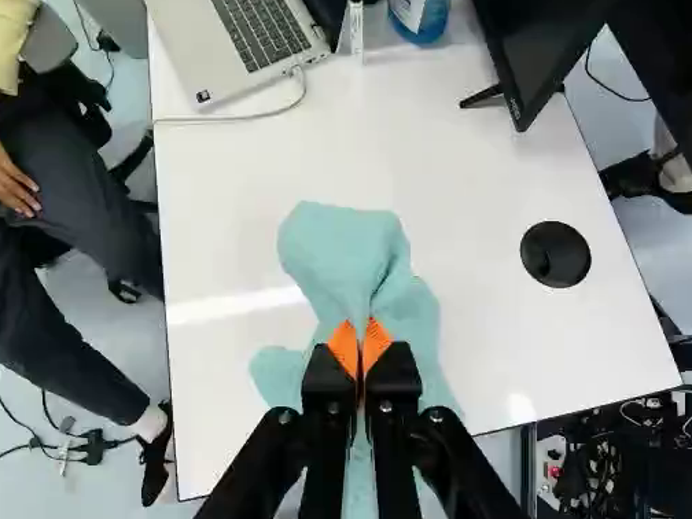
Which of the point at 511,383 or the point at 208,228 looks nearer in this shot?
the point at 511,383

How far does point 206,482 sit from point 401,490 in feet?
1.201

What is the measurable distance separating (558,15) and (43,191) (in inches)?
34.55

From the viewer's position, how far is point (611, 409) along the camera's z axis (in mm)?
901

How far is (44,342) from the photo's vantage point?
29.07 inches

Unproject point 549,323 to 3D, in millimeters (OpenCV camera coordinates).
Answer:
(252, 79, 391)

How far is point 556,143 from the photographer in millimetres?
458

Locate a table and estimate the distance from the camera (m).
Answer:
(468,166), 0.454 m

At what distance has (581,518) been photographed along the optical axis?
830 mm

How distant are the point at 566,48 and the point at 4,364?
3.724 feet

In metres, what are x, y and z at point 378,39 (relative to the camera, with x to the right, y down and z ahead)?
(0.050, -0.339, 0.518)

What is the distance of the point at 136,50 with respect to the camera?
1461mm

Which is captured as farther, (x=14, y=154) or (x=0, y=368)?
(x=0, y=368)

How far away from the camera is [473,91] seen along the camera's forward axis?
19.16 inches

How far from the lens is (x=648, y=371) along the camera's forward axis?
36.8 centimetres

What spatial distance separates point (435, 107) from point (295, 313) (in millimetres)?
354

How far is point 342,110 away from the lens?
48.5 centimetres

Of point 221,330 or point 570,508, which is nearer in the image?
point 221,330
